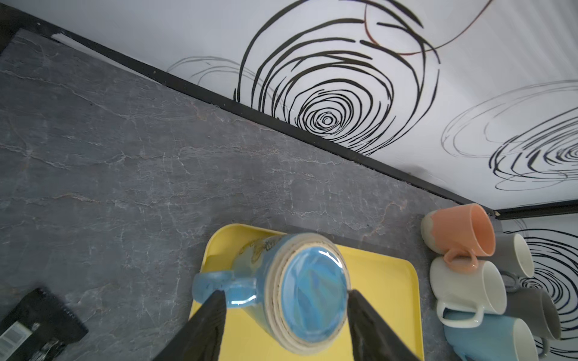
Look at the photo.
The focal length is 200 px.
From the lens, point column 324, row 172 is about 35.2 cm away.
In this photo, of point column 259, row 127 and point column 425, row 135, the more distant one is point column 425, row 135.
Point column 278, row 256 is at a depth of 15.5 cm.
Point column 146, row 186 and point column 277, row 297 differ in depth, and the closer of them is point column 277, row 297.
